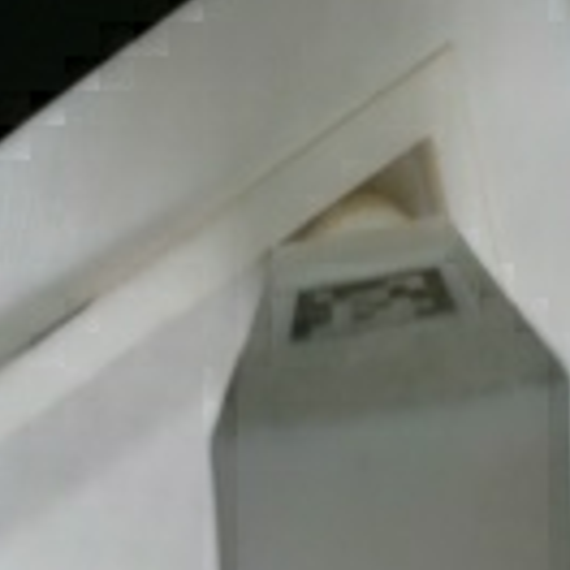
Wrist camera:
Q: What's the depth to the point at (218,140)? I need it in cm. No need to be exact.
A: about 12 cm
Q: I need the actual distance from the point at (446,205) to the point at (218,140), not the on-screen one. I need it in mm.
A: about 39 mm
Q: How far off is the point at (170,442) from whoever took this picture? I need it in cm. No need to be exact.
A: about 15 cm
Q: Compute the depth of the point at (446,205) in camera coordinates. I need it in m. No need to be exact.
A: about 0.11 m
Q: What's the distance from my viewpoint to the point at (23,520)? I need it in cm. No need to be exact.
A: about 16 cm
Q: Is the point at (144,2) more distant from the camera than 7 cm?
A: yes
